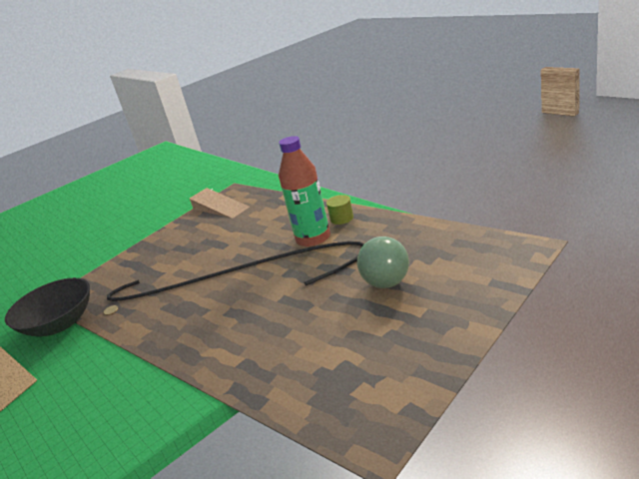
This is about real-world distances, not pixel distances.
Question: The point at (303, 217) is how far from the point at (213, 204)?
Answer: approx. 10.7 in

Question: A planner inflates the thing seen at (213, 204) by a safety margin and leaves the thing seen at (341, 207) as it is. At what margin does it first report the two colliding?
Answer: approx. 7.2 in

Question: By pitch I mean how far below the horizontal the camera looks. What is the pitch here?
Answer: approx. 29°

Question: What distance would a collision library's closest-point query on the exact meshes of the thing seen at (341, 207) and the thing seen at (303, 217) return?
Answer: approx. 0.7 in

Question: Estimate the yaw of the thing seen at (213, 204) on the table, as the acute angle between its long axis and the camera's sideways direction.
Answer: approx. 39°

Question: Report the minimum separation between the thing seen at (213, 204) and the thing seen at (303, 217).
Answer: approx. 6.4 in

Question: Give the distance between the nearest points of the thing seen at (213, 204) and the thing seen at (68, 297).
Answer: approx. 10.8 in

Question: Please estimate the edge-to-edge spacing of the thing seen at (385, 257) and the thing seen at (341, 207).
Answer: approx. 6.3 in

